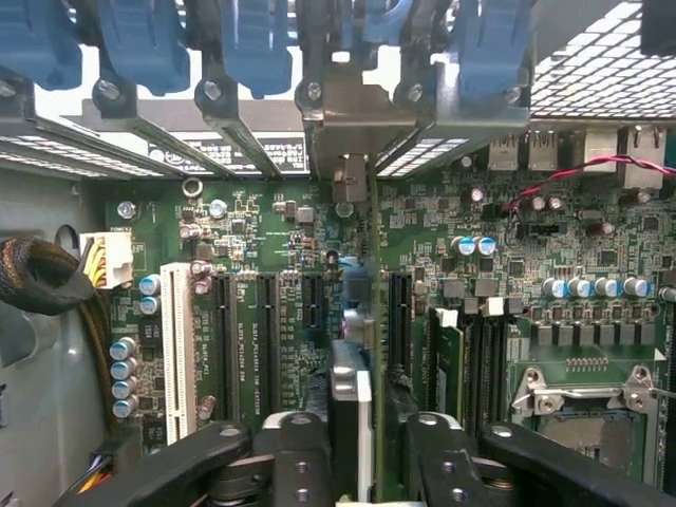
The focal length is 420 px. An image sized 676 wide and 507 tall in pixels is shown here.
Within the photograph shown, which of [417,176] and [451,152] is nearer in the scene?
[451,152]

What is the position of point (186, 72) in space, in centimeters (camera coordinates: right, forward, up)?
(-2.8, 7.6, 3.4)

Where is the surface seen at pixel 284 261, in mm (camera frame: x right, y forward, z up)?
(-25, 195, -1)

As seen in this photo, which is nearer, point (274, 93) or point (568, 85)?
point (274, 93)

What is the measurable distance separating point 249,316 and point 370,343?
0.267 ft

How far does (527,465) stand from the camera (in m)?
0.088

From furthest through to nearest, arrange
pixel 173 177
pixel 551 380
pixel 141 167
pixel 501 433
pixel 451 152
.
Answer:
pixel 551 380
pixel 173 177
pixel 141 167
pixel 451 152
pixel 501 433

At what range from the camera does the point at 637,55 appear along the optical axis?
99mm

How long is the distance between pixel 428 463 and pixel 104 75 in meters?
0.102

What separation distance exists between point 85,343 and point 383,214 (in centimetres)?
14.7

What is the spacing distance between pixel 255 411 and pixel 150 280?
79 mm

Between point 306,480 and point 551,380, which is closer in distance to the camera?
point 306,480

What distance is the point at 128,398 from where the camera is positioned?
191 millimetres

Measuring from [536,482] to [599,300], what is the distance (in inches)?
5.77

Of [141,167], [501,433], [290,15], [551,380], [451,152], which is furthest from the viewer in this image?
[551,380]

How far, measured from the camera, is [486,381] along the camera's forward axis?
0.201m

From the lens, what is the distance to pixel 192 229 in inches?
7.22

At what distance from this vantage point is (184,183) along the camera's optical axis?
7.44 inches

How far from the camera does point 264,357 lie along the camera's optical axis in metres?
0.197

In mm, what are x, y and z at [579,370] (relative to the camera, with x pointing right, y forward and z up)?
(120, 205, -56)

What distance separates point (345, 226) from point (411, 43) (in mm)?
117

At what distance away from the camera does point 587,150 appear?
16.9cm

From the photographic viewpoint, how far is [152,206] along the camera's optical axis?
0.190m
